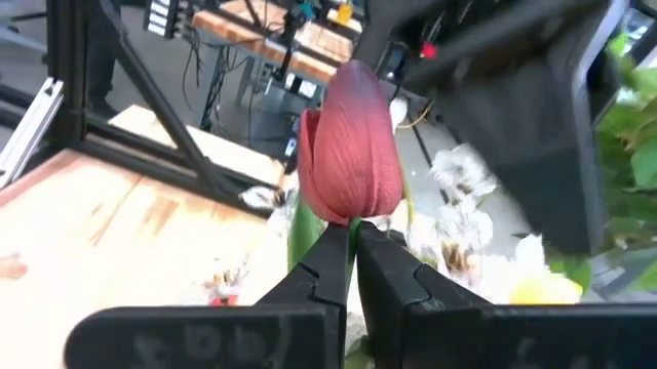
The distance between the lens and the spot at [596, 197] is ten centimetres.
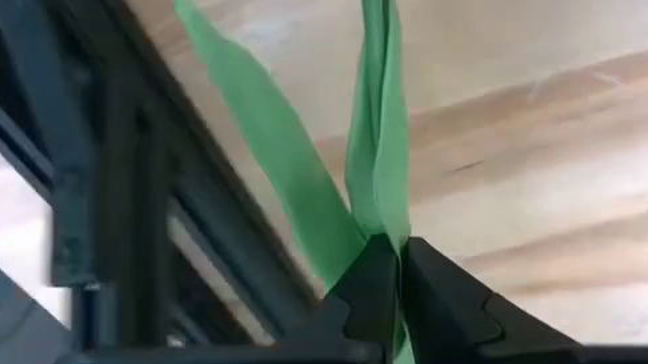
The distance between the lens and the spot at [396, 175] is eleven centimetres.
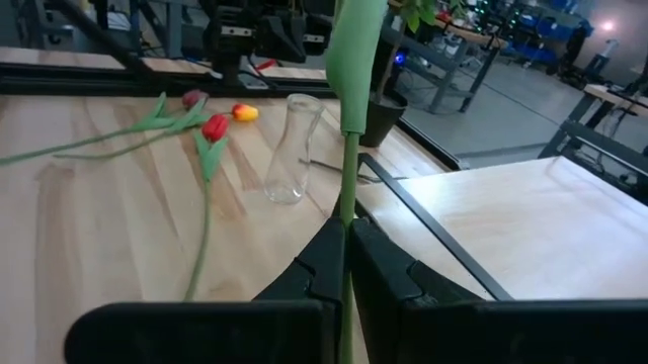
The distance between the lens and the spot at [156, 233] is thirty-six centimetres.
